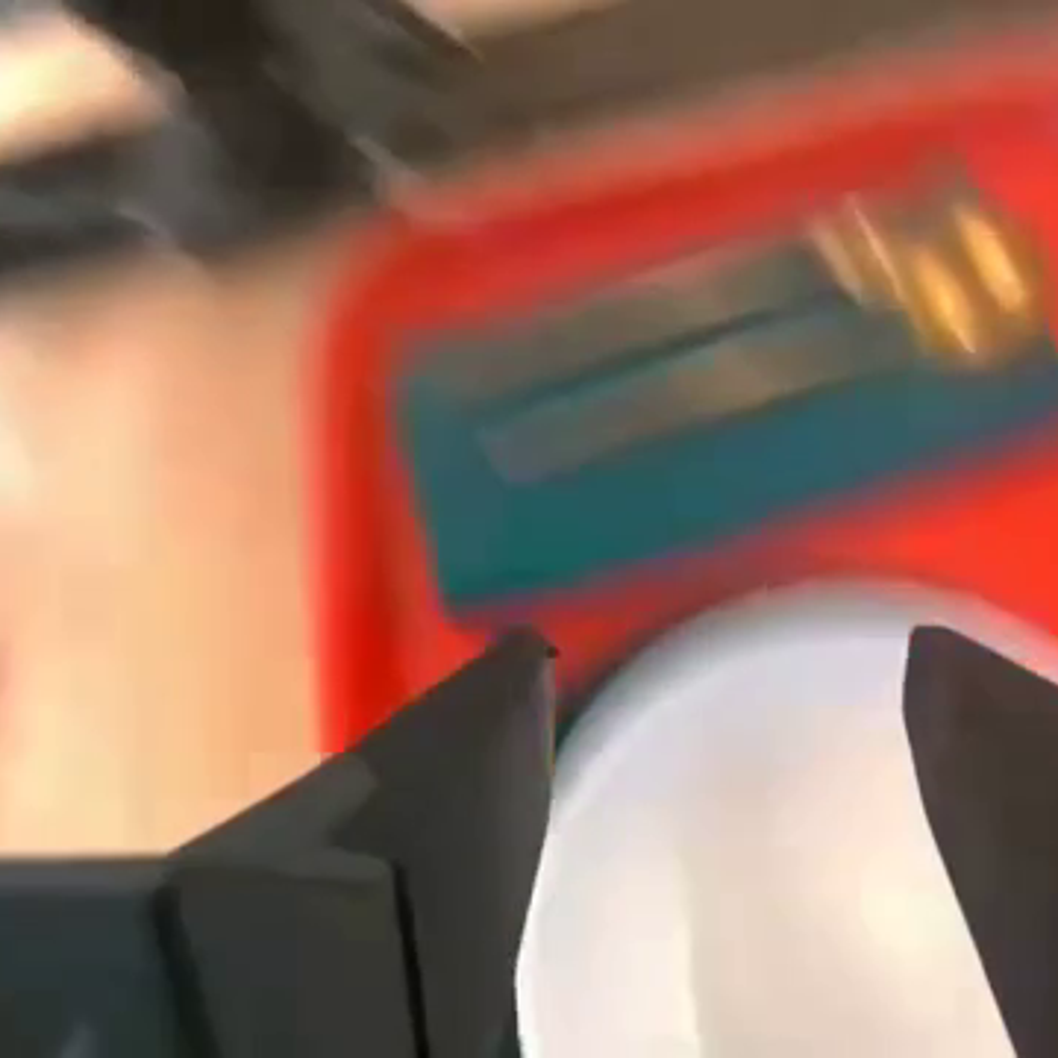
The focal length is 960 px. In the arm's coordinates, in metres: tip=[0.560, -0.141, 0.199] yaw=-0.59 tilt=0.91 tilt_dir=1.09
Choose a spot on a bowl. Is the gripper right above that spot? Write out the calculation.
Bowl: at (747, 824)
Spot straight below the gripper: (753, 924)
Gap right in the image ~ 0.001 m
Gap up in the image ~ 0.022 m
Image right, in the arm's axes = (cos(yaw), sin(yaw)) = (cos(-0.59), sin(-0.59)) = (0.831, -0.556)
Image up, in the arm's axes = (-sin(yaw), cos(yaw)) = (0.556, 0.831)
Move = gap right * image right + gap up * image up = 0.001 * (0.831, -0.556) + 0.022 * (0.556, 0.831) = (0.013, 0.018) m
Target = tip + move = (0.560, -0.141) + (0.013, 0.018) = (0.573, -0.123) m
Distance to move = sqrt(0.013**2 + 0.018**2) = 0.022 m
Lined up (within 0.02 m)? 0.022 >= 0.02, so no
